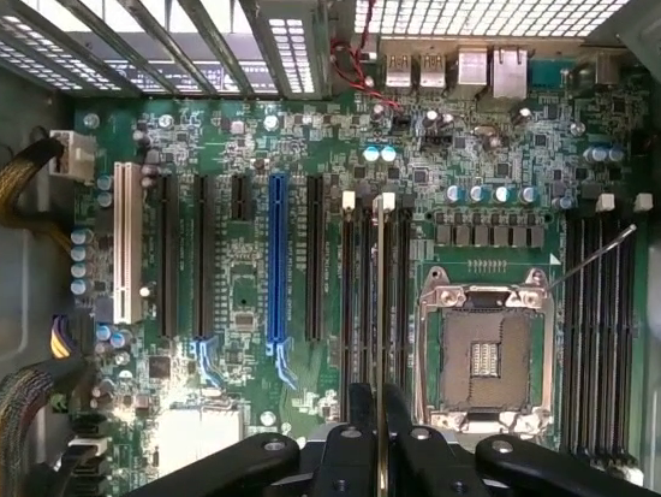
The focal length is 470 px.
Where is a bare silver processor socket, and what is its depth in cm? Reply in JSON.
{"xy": [483, 362], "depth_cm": 26.4}
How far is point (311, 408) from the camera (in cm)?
26.6
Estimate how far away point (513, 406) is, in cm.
26.4
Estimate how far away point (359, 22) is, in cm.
21.1
